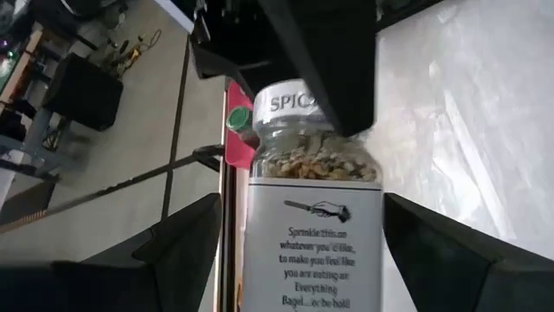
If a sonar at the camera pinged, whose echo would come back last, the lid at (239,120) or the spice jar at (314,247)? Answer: the lid
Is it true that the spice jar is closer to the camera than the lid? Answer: yes
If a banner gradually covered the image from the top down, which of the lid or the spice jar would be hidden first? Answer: the lid
